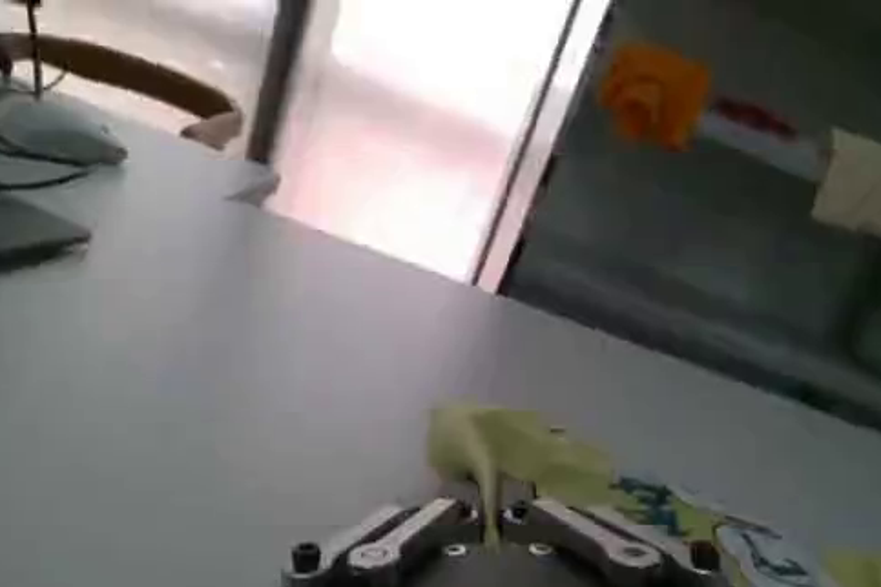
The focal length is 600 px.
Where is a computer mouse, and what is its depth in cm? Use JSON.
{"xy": [46, 126], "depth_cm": 54.4}
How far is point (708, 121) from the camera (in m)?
1.089
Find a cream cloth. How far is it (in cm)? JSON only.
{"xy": [872, 185], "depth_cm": 110.8}
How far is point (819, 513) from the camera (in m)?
0.428
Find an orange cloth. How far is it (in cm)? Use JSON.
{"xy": [657, 93], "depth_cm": 105.1}
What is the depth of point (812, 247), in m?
1.515
